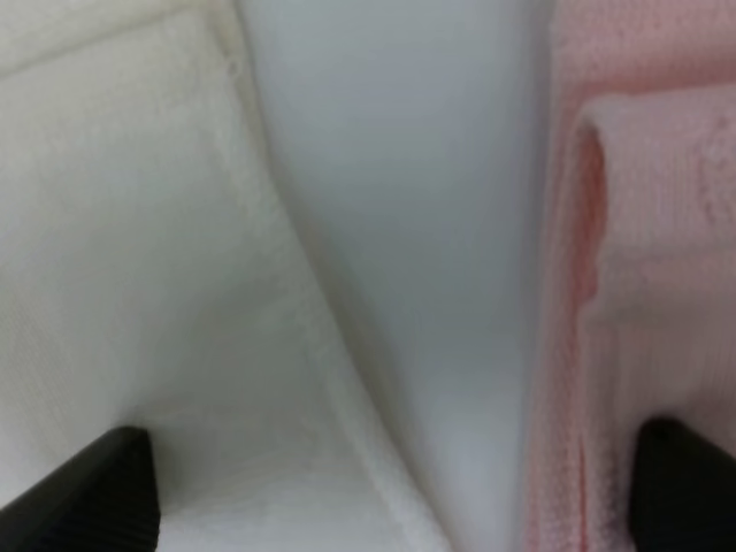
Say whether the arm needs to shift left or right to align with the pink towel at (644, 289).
The answer is right.
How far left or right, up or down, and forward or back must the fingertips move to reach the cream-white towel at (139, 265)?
The fingertips need to go 4.1 centimetres to the left, 3.4 centimetres up and 0.4 centimetres forward.
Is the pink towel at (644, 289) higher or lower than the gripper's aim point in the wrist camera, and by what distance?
It's 3.5 centimetres up.
